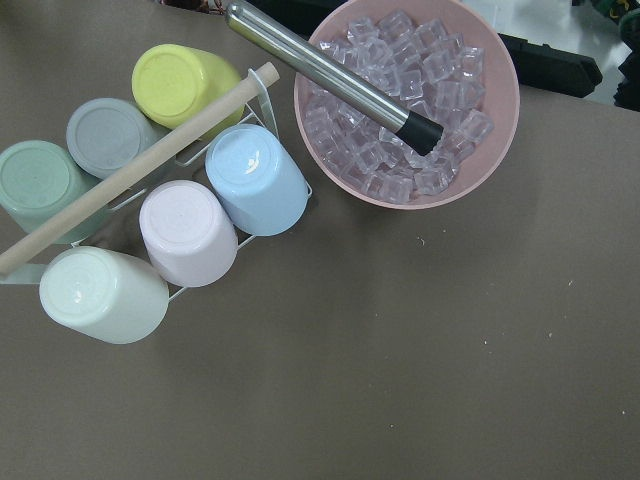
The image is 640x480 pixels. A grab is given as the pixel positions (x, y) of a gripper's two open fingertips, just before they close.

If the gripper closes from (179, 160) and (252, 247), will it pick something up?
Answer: Yes

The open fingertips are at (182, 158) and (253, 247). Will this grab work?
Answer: Yes

